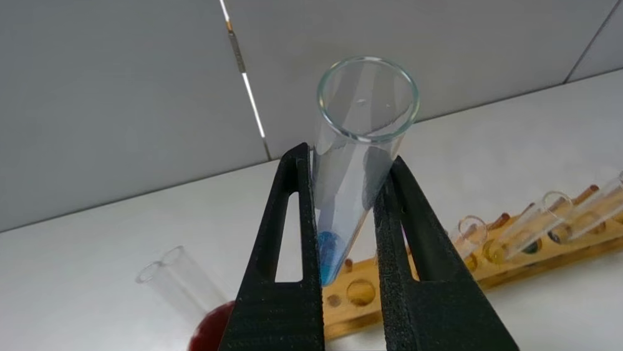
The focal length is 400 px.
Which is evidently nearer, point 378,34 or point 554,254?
point 554,254

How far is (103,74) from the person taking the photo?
1.099 ft

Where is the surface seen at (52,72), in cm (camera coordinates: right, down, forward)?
(-21.0, -8.3, 32.1)

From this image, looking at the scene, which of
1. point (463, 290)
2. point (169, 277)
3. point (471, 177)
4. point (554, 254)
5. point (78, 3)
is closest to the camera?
point (463, 290)

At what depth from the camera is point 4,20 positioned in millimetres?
277

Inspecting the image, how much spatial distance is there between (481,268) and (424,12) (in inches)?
9.10

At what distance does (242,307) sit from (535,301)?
0.405m

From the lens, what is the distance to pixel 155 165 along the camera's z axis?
45.6 cm

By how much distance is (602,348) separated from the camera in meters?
0.370

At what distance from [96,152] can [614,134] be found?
0.592 metres

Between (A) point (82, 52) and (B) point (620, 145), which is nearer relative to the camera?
(A) point (82, 52)

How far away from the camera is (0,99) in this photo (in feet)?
1.082

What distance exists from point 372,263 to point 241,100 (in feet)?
0.663

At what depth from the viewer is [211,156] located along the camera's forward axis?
465 mm

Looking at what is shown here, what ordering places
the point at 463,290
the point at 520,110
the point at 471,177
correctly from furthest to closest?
the point at 520,110
the point at 471,177
the point at 463,290

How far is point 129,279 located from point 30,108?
0.203 meters

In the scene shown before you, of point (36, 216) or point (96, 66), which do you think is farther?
point (36, 216)

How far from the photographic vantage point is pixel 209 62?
353 millimetres

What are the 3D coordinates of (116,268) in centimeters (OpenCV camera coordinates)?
(-22.0, 10.4, 45.1)

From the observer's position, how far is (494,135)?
49.4cm

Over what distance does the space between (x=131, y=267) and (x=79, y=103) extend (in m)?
0.192

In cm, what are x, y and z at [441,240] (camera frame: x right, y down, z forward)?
(3.0, 1.5, 9.2)

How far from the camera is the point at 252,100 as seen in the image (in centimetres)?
40.8
